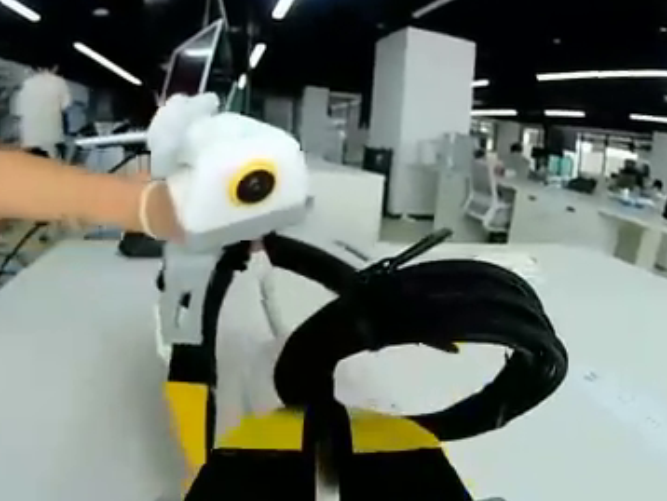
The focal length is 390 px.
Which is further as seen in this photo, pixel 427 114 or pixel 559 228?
pixel 427 114

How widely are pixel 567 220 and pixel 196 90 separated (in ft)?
8.384

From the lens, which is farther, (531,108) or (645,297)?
(531,108)

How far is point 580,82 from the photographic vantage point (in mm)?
4639

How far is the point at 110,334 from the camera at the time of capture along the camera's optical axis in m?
0.325

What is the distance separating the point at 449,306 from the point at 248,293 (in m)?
0.390

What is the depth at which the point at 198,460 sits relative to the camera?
0.160 metres

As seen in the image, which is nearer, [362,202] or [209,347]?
[209,347]

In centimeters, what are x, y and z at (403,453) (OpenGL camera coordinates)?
(1.7, -5.0, -8.7)

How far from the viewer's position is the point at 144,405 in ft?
0.797

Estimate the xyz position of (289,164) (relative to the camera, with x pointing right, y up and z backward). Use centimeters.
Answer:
(-2.3, 4.5, -20.2)

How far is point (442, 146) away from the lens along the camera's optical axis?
4.339 m

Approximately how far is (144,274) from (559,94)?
6.226 meters

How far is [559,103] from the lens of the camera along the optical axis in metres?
4.965

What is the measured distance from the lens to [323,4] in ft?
14.214

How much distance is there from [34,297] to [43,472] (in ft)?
0.942

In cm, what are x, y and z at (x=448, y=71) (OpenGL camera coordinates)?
(152.7, 235.9, -470.6)

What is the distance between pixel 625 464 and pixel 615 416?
6.4 centimetres

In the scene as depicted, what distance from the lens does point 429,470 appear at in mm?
79

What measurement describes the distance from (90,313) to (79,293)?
0.064m

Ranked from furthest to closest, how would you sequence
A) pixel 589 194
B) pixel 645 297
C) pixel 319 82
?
pixel 319 82, pixel 589 194, pixel 645 297

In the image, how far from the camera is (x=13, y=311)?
323 mm

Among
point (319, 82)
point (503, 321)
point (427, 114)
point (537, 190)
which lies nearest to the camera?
point (503, 321)
